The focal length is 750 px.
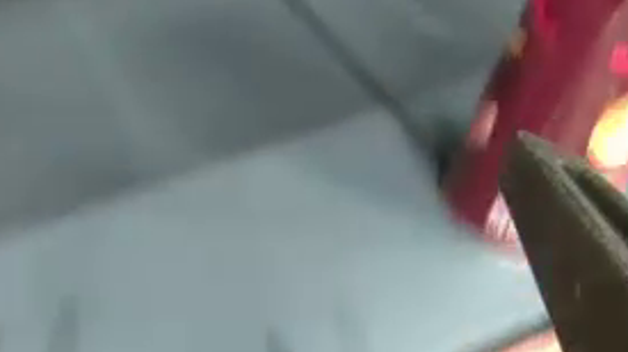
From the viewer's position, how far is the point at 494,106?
0.31m

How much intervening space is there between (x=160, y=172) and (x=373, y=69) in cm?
13.8

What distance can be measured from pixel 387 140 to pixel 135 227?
5.16 inches

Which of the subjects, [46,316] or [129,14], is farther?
[129,14]

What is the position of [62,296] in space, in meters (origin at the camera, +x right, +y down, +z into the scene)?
(-0.098, 0.047, 0.279)

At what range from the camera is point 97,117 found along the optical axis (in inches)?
14.17

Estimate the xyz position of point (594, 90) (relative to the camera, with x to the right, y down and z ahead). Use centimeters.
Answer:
(9.2, -2.9, 27.9)

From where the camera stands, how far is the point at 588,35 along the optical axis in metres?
0.27

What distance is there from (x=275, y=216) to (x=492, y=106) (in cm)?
9.7

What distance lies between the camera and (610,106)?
282 mm

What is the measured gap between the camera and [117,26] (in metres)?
0.40

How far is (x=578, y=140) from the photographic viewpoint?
294 mm

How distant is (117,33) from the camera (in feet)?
1.31

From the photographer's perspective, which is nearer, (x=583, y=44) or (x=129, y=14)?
(x=583, y=44)

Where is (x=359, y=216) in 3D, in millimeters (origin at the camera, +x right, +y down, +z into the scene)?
(18, 18, 337)

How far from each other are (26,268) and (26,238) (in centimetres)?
1.7

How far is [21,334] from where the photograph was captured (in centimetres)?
26.5

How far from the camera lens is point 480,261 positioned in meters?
0.33

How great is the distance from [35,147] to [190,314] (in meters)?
0.12

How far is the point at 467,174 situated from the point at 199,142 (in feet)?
0.39
